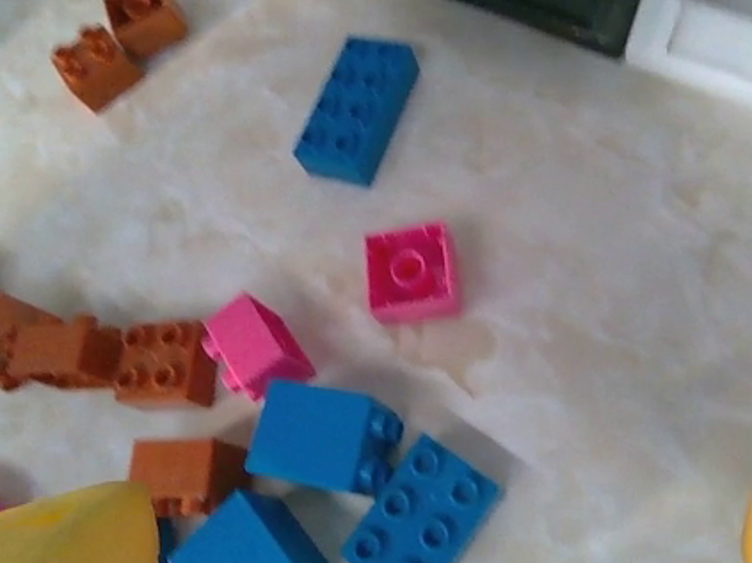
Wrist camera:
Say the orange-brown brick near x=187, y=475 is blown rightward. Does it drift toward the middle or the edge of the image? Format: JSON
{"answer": "the middle"}
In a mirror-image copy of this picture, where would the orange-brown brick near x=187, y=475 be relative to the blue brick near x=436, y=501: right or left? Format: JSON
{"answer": "right"}
